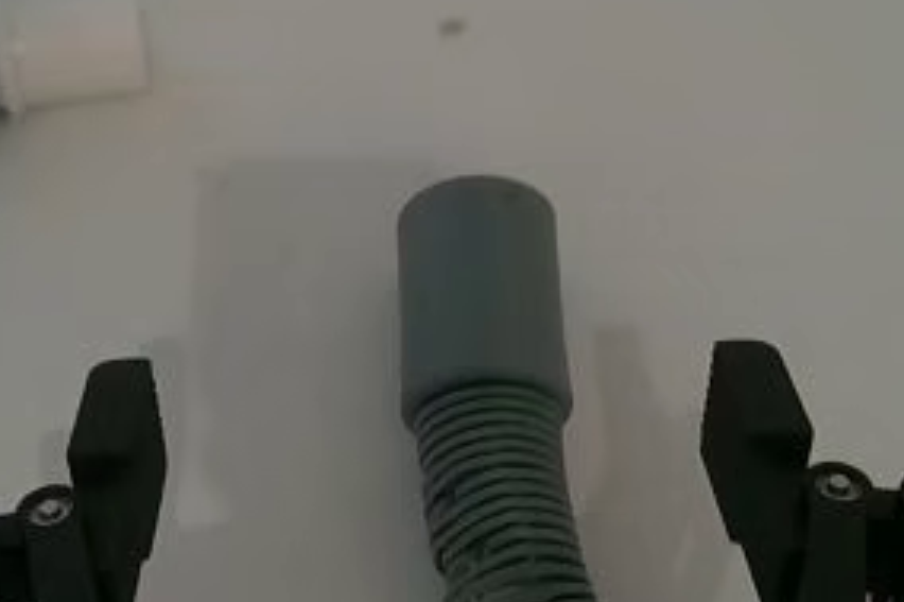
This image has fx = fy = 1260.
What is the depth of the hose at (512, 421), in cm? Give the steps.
Physical size: about 2.3 cm
Edge pixels: (412, 437), (569, 412)
Size in the image = sqrt((569 - 412)^2 + (437 - 412)^2) = 159 px
Depth = focal length * physical size / size in the image = 1260 * 2.3 / 159 = 18.2 cm
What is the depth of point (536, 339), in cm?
18.6
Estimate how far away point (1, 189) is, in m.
0.236
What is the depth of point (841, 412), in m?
0.217
